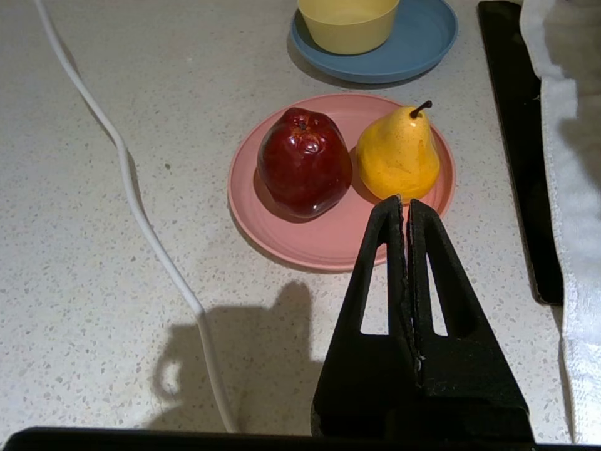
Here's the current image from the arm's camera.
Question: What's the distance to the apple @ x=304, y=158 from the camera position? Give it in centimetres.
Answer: The distance between the lens and the apple @ x=304, y=158 is 30.2 centimetres.

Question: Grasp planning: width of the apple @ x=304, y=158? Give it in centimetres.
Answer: The apple @ x=304, y=158 measures 7.0 centimetres across.

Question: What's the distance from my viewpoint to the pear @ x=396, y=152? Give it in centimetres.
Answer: The estimated depth of the pear @ x=396, y=152 from the camera is 32.0 centimetres.

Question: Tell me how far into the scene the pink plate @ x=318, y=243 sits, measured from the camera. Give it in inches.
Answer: The pink plate @ x=318, y=243 appears at a camera distance of 13.9 inches.

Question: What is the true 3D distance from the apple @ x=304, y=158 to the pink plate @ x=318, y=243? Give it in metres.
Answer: The estimated distance from the pink plate @ x=318, y=243 to the apple @ x=304, y=158 is 0.081 metres.

